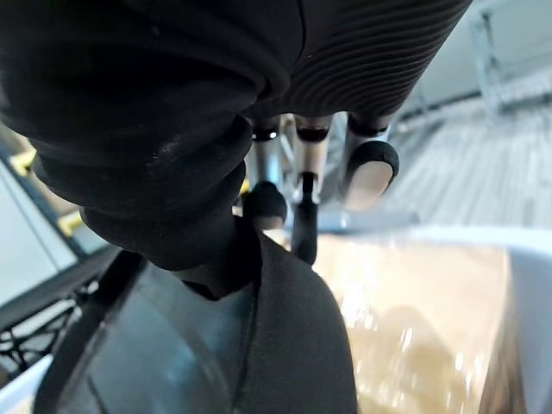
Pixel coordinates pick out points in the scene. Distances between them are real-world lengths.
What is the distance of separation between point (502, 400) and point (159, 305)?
15.2 centimetres

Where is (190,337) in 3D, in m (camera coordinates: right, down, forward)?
(-0.026, 0.039, 0.085)

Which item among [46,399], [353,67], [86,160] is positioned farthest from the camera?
[46,399]

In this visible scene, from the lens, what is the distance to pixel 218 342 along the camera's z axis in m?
0.078

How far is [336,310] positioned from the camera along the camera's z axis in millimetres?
90

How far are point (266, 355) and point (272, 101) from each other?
3.10 inches

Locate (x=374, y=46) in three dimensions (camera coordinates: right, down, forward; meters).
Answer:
(0.027, -0.044, 0.066)

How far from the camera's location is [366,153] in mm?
108

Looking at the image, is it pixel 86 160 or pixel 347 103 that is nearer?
pixel 86 160

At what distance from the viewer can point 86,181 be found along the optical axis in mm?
50

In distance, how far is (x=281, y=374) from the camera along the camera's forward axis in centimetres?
6.7

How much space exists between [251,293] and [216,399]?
0.032 m

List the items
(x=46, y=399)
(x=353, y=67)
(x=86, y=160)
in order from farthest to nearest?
(x=46, y=399)
(x=353, y=67)
(x=86, y=160)

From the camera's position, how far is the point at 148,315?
10.2 cm

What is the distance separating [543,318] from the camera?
12.5cm

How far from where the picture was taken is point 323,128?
0.121 metres

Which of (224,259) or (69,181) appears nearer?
(69,181)

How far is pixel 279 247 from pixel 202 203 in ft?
0.120

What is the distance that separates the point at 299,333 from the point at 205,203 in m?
0.045

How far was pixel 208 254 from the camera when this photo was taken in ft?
0.227

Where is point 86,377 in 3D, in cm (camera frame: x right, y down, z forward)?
(-7.8, 6.8, 11.1)

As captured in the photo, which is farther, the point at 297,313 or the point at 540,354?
the point at 540,354

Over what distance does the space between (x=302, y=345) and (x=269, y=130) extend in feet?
0.284
